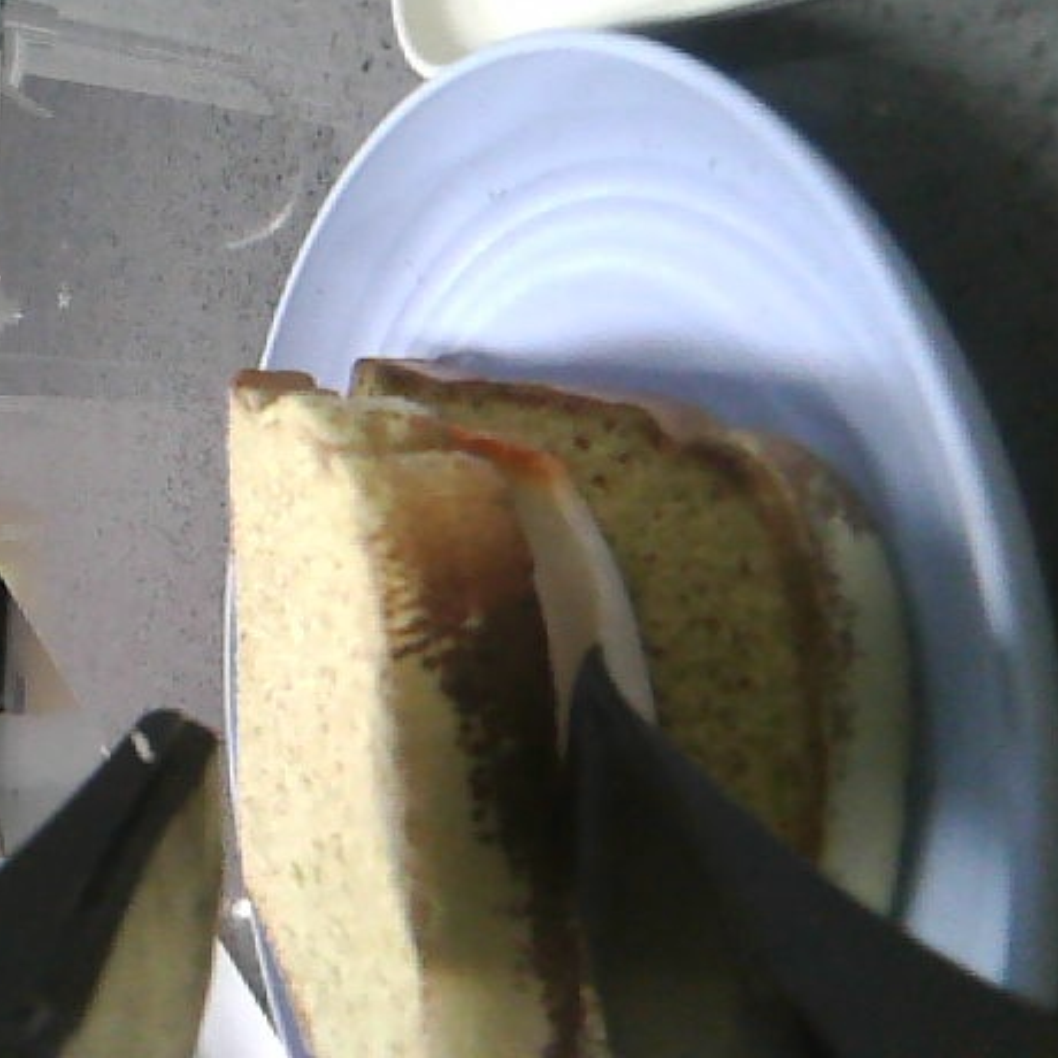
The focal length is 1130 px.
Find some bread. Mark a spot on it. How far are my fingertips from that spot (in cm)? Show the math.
Where the fingertips would meet: pixel (389, 790), depth: about 11.7 cm
Bread: pixel (753, 564), depth: about 14.4 cm
Ahead = object depth - fingertip depth = 14.4 - 11.7 = 2.7 cm
Right of the fingertips: about 4.7 cm
Down from the fingertips: about -2.1 cm
Distance = sqrt(ahead^2 + right^2 + down^2) = sqrt(2.7^2 + 4.7^2 + (-2.1)^2) = 5.8 cm
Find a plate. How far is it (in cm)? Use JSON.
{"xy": [580, 212], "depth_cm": 20.4}
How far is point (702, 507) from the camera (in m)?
0.15
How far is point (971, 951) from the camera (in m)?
0.13
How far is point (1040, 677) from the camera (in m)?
0.11
